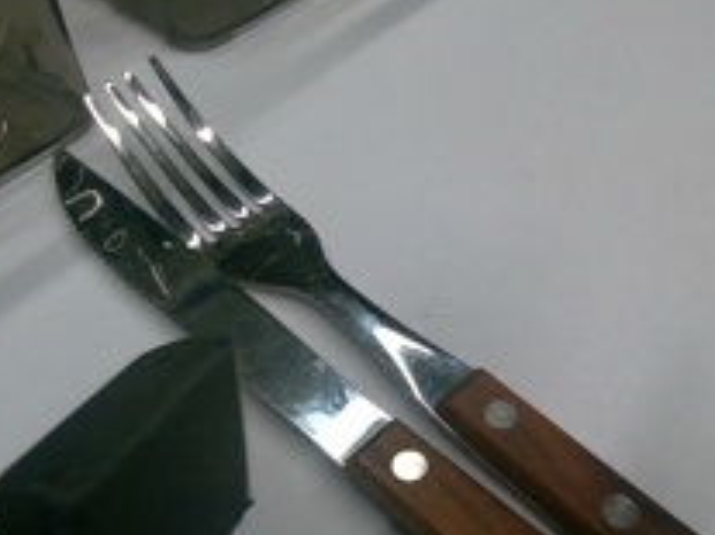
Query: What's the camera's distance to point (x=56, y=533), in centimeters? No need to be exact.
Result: Point (x=56, y=533) sits about 6 cm away.
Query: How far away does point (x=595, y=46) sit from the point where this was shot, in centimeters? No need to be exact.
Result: It's roughly 22 cm from the lens.
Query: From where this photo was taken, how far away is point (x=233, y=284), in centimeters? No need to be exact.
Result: Roughly 16 cm from the viewpoint.
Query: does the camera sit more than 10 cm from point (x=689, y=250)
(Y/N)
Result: Y.
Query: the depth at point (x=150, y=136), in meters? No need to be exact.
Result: Approximately 0.20 m.
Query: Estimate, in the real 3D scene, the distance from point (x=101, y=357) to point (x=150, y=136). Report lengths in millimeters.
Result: Around 64 mm, point to point.
